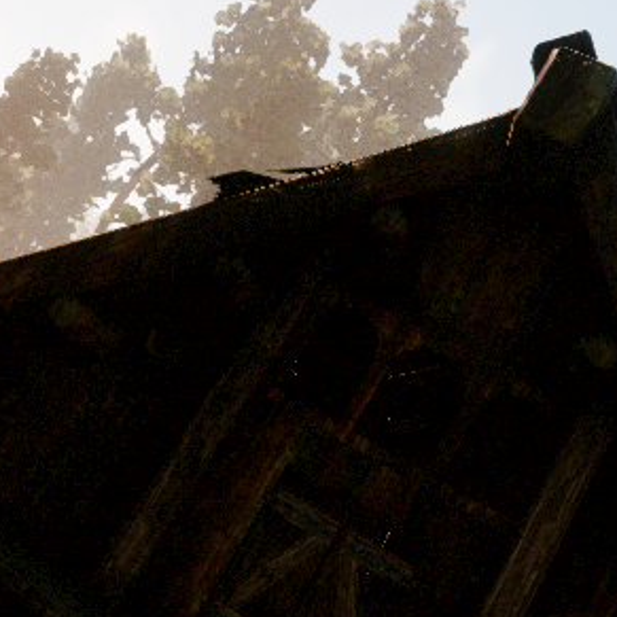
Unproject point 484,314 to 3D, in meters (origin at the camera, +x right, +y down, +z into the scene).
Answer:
(1.16, 0.06, 4.36)

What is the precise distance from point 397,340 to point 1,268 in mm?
2490

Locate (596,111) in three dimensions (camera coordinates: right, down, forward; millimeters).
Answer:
(1603, -1071, 3755)

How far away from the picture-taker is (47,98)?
66539mm

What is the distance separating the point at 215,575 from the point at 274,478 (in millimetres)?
686

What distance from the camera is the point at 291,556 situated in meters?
4.07

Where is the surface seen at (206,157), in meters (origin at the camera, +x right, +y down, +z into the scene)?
(-8.43, -12.50, 59.94)

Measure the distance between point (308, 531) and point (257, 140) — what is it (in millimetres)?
65147

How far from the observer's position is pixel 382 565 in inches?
155

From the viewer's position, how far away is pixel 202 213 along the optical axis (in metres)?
4.25

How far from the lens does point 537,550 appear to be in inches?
146

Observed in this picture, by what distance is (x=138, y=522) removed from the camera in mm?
4112

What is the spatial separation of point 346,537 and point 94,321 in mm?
2048

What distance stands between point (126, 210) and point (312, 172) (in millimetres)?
57547

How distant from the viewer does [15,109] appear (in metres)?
65.3

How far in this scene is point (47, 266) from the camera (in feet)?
14.1

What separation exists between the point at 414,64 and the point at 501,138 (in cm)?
8294

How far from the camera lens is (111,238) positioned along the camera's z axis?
4.29m
